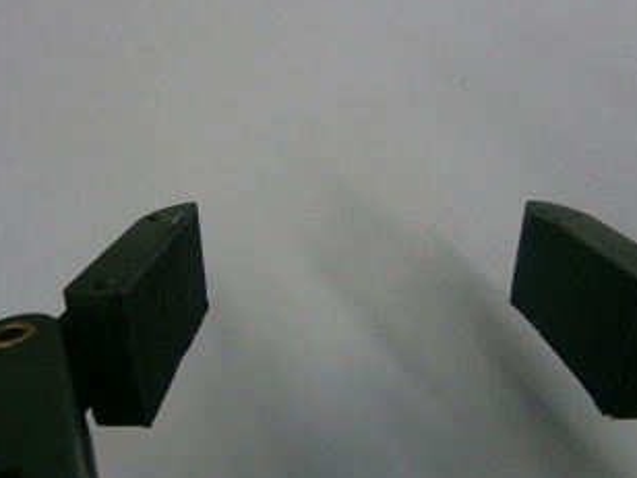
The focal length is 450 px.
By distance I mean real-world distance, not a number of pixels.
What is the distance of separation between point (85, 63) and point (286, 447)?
17.9cm

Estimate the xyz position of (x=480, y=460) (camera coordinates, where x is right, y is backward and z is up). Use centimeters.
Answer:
(4.1, -11.1, -5.6)

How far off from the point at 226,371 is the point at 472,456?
73 millimetres

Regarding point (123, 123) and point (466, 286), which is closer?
point (466, 286)

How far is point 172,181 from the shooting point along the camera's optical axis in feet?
0.541

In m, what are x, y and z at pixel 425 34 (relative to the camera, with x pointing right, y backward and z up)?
(0.038, -0.158, 0.073)

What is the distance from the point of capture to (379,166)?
0.480ft

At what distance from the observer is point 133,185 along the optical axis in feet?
0.554

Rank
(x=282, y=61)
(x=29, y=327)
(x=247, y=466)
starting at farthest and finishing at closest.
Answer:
(x=282, y=61) → (x=247, y=466) → (x=29, y=327)

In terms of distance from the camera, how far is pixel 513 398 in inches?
4.50

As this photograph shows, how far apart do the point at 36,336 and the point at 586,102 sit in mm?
153

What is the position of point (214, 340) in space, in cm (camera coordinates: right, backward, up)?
(-3.3, -14.1, -3.2)

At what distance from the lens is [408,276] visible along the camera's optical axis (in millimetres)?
132

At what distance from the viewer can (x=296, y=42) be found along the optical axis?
0.563 feet

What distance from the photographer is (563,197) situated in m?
0.127

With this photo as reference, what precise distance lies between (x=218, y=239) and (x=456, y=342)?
8.3 centimetres

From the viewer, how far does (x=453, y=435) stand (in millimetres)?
115

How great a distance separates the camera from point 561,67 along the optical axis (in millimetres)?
142

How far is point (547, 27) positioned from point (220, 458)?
17.0cm

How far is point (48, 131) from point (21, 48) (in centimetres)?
5.6

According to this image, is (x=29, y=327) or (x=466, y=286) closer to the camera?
(x=29, y=327)

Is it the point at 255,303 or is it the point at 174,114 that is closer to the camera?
the point at 255,303

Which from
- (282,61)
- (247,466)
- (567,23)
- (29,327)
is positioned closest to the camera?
(29,327)
